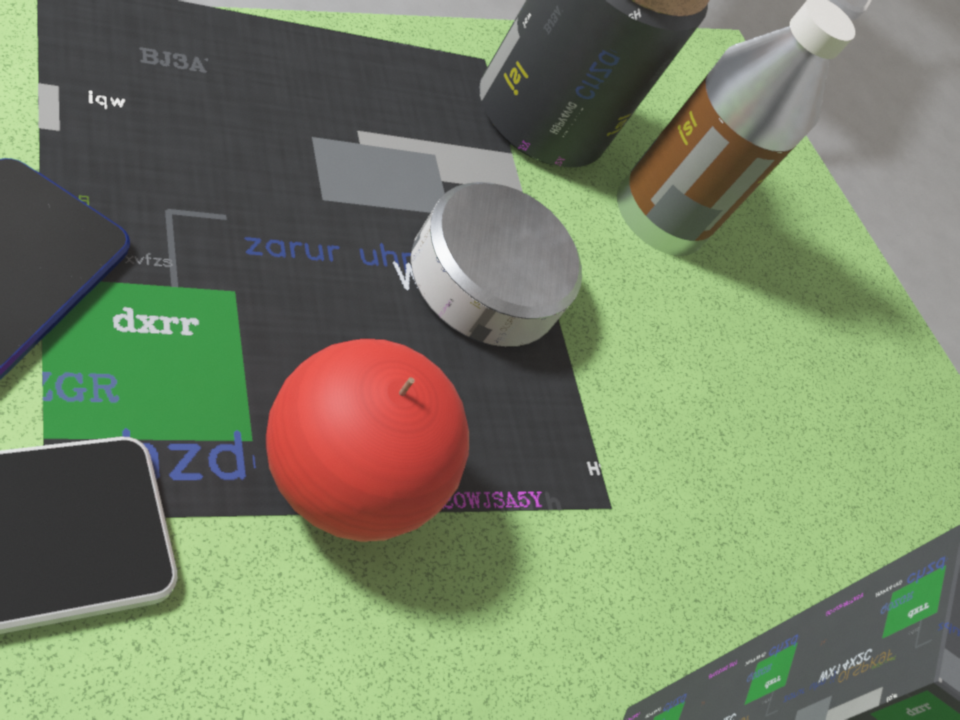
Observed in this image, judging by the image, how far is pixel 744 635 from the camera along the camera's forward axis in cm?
53.2

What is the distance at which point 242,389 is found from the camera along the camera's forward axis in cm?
48.7

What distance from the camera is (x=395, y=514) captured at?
42.6 centimetres

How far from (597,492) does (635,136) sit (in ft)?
0.888

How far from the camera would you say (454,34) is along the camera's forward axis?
68.5 cm

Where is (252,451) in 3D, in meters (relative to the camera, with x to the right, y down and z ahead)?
(-0.097, 0.039, 0.473)

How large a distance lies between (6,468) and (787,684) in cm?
29.3

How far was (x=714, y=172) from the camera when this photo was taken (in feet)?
1.986

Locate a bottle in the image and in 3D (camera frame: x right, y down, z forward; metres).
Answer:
[733, 131], at (0.134, -0.121, 0.585)

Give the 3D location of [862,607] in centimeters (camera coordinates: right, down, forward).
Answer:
(12.3, 8.0, 35.5)

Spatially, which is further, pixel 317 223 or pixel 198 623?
pixel 317 223

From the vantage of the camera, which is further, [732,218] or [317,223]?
[732,218]

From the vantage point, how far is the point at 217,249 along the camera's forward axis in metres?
0.521

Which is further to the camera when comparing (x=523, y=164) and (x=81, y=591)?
(x=523, y=164)

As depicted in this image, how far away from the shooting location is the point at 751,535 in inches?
22.37

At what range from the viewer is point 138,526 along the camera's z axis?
1.396 ft

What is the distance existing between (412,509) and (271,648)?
7.8 cm

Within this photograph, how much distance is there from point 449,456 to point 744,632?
196 millimetres
